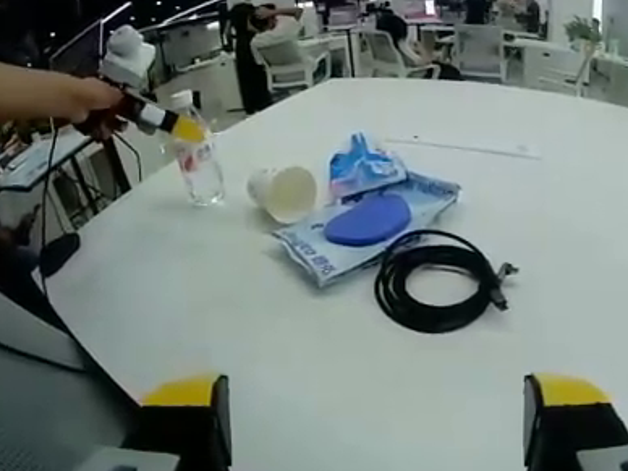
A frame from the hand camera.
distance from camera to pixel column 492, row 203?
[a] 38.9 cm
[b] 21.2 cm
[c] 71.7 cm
a
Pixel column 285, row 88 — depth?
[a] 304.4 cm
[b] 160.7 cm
a
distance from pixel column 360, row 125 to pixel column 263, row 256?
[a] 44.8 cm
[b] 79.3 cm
a
